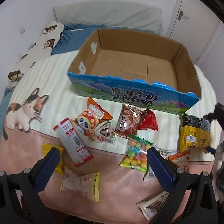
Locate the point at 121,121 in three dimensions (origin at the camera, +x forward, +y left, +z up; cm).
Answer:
(28.6, -2.5, -2.7)

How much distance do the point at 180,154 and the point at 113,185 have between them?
0.201 metres

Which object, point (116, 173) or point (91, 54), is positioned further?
point (91, 54)

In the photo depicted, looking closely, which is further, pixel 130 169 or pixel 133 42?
pixel 133 42

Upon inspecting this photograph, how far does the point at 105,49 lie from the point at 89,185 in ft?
1.616

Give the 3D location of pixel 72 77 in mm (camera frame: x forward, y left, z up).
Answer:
(231, 92, 84)

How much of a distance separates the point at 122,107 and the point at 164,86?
13.9 cm

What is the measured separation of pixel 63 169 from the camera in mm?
243

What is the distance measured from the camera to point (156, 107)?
0.936 feet

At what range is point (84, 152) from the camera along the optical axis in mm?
265

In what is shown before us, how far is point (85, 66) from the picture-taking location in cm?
30.0

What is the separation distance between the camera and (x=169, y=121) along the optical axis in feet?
0.932

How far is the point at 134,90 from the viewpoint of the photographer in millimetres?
236

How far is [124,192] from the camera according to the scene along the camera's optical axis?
22.7cm

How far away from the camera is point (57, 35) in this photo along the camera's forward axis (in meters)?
0.931

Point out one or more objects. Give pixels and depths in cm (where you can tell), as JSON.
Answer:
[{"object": "red-and-white flat box", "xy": [72, 139], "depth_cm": 27.2}, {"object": "clear yellow-edged snack pouch", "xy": [80, 185]}, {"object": "open blue-sided cardboard box", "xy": [186, 56]}, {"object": "bed", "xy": [115, 188], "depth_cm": 23.3}]

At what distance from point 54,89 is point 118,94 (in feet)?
0.723
